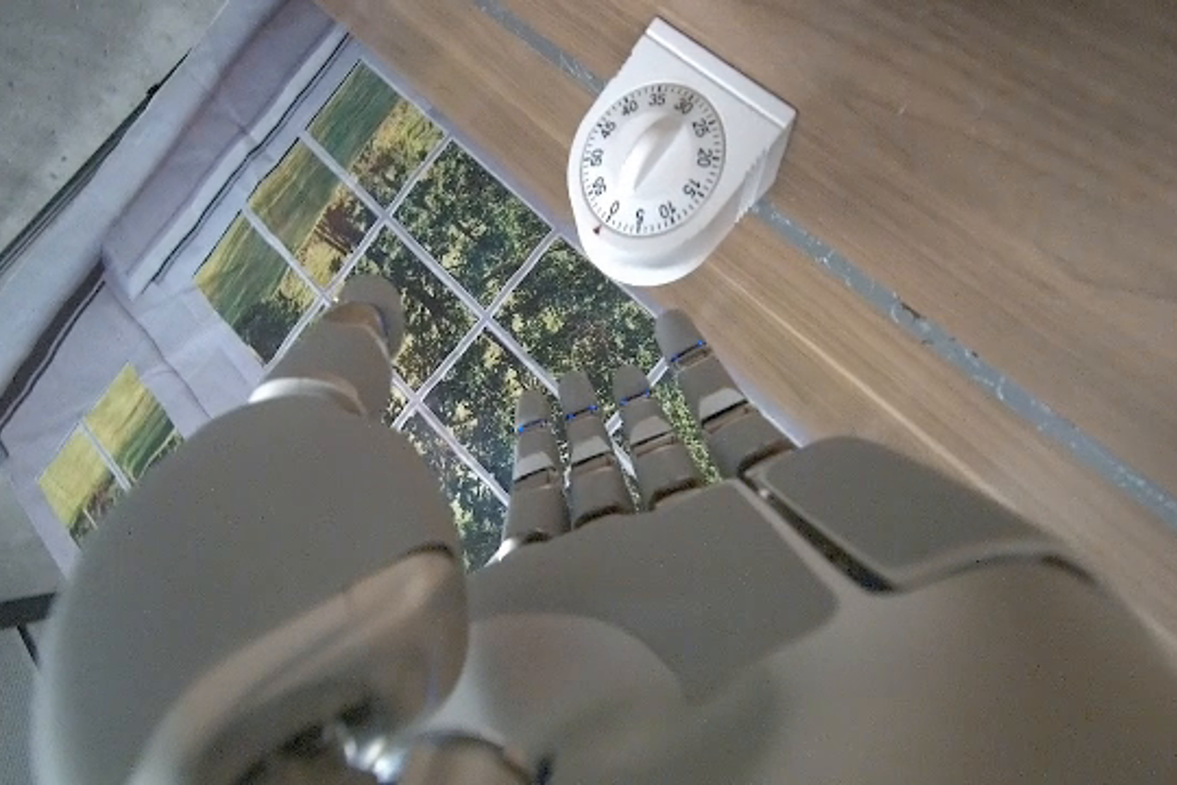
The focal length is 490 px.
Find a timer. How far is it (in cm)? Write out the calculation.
Pixel: (676, 153)
Edge pixels: (588, 116), (739, 218)
Size in the image = sqrt((739 - 588)^2 + (218 - 116)^2) = 182 px
Actual size ≈ 8.6 cm
Depth = focal length * actual size / size in the image = 490 * 8.6 / 182 = 23.2 cm
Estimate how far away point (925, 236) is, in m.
0.196
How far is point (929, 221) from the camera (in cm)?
19.0
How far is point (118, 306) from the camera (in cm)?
73.2
